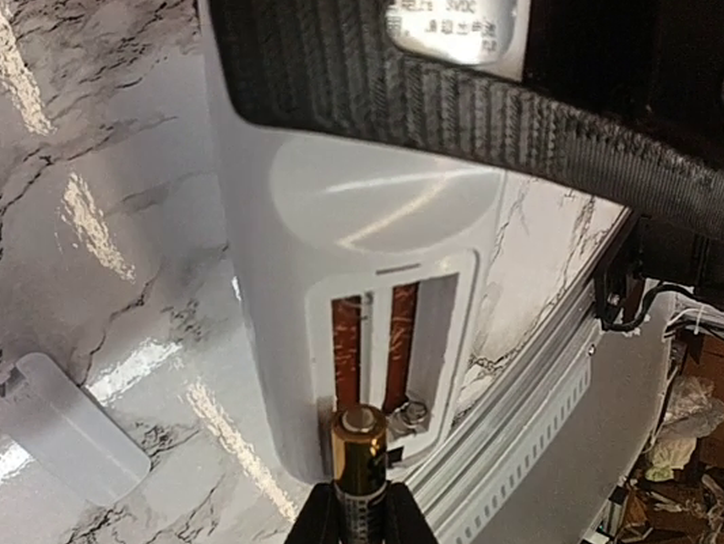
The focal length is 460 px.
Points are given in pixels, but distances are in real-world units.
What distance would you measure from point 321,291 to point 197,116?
0.092 metres

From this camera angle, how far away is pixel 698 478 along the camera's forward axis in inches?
89.01

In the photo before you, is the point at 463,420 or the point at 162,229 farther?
the point at 463,420

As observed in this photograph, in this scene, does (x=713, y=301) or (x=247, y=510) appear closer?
(x=247, y=510)

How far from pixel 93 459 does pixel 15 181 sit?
0.087m

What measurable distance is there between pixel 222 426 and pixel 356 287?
115 millimetres

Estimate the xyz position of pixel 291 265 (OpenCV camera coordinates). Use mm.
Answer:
(-9, -1, 61)

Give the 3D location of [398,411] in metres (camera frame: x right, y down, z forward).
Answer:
(0.008, 0.031, 0.099)

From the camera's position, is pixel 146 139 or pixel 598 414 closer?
pixel 146 139

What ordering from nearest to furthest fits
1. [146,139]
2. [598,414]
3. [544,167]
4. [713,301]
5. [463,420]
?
[544,167], [146,139], [463,420], [713,301], [598,414]

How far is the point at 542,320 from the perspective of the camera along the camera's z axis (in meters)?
0.291

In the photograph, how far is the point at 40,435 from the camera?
108 mm

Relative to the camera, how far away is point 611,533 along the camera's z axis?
0.649 metres

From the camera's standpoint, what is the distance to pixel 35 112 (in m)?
0.097

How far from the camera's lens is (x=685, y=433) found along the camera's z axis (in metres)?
1.511

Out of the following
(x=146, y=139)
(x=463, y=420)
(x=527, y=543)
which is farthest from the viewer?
(x=527, y=543)

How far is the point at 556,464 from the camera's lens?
14.75 inches

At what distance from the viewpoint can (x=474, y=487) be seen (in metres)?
0.278

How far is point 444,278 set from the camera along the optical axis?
75 mm

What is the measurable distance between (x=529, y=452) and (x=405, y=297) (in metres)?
0.302

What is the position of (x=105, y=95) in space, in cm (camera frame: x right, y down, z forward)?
(-7.2, -4.9, 10.8)

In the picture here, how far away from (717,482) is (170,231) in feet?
11.283

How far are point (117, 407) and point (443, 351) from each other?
0.106 metres
